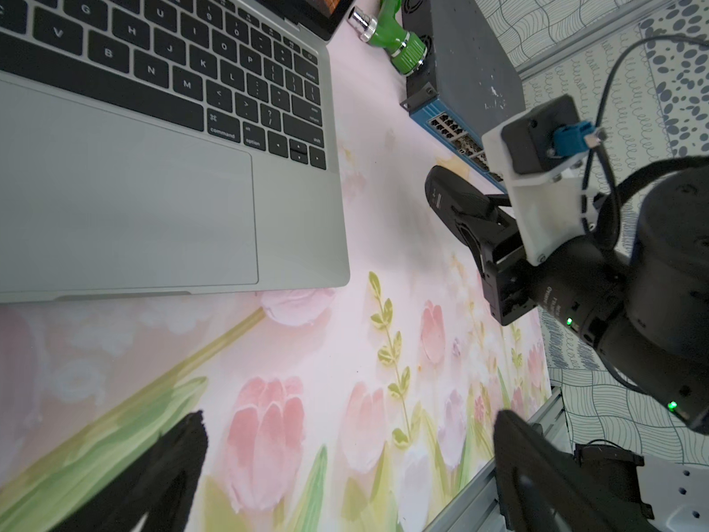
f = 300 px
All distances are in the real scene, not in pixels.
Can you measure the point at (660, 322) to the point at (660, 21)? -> approx. 858 mm
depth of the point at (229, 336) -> approx. 186 mm
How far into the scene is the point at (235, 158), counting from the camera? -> approx. 196 mm
